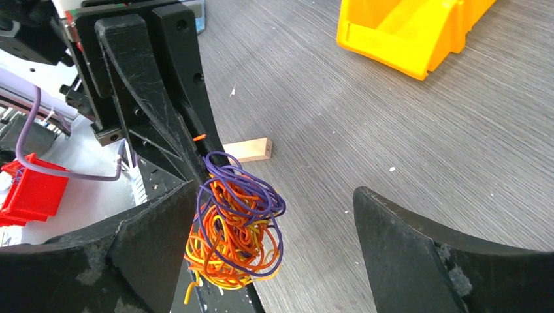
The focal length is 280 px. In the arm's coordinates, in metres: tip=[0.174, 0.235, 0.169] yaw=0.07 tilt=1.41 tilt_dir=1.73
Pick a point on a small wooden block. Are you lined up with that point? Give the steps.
Small wooden block: at (251, 150)
Going straight down, the gripper lands at: (354, 244)
Error right in the picture ≈ -0.112 m
Error up in the picture ≈ 0.126 m
Picture right, in the arm's axes = (cos(yaw), sin(yaw)) = (cos(0.07), sin(0.07)) = (0.998, 0.070)
Picture up, in the arm's axes = (-sin(yaw), cos(yaw)) = (-0.070, 0.998)
Move = error right * picture right + error up * picture up = -0.112 * (0.998, 0.070) + 0.126 * (-0.070, 0.998) = (-0.121, 0.118) m
Target = tip + move = (0.174, 0.235) + (-0.121, 0.118) = (0.053, 0.353) m
Distance to move = sqrt((-0.121)^2 + 0.118^2) = 0.169 m
Lined up (within 0.02 m)? 0.169 >= 0.02, so no
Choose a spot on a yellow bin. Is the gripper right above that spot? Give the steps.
Yellow bin: at (424, 19)
Going straight down, the gripper lands at: (354, 244)
Error right in the picture ≈ 0.118 m
Error up in the picture ≈ 0.241 m
Picture right, in the arm's axes = (cos(yaw), sin(yaw)) = (cos(0.07), sin(0.07)) = (0.998, 0.070)
Picture up, in the arm's axes = (-sin(yaw), cos(yaw)) = (-0.070, 0.998)
Move = error right * picture right + error up * picture up = 0.118 * (0.998, 0.070) + 0.241 * (-0.070, 0.998) = (0.101, 0.249) m
Target = tip + move = (0.174, 0.235) + (0.101, 0.249) = (0.275, 0.484) m
Distance to move = sqrt(0.101^2 + 0.249^2) = 0.269 m
Lined up (within 0.02 m)? 0.269 >= 0.02, so no
